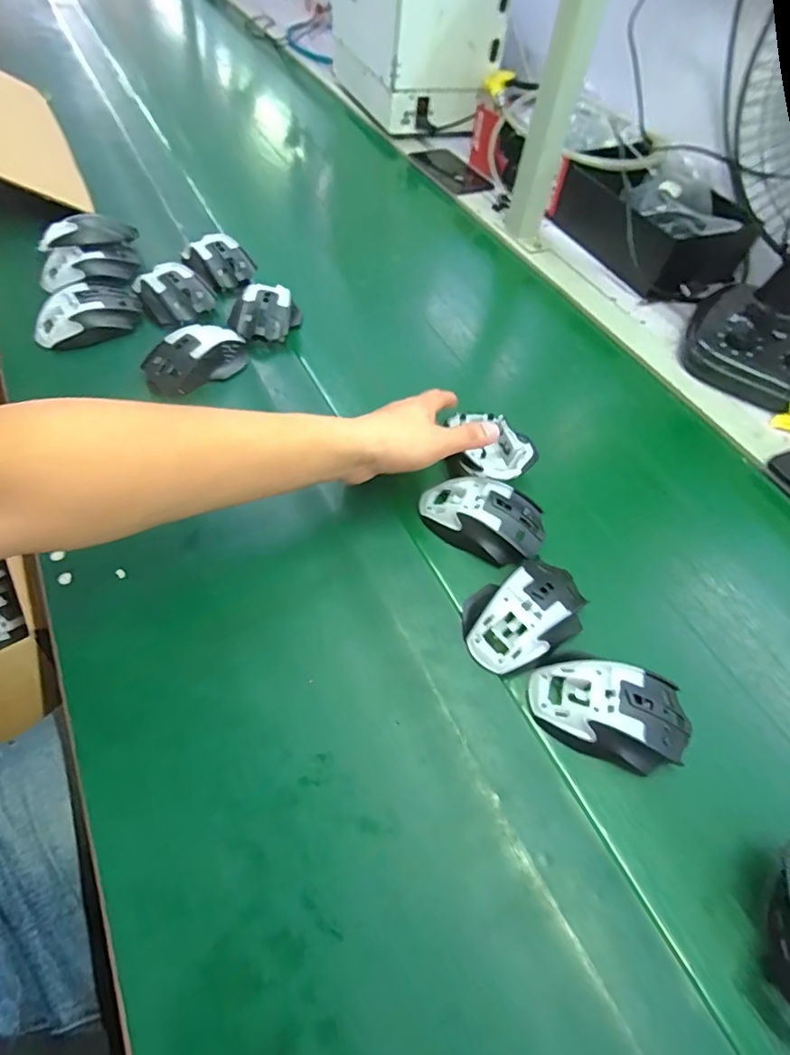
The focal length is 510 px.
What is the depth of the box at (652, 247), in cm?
75.5
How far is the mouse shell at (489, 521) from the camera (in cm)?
47.7
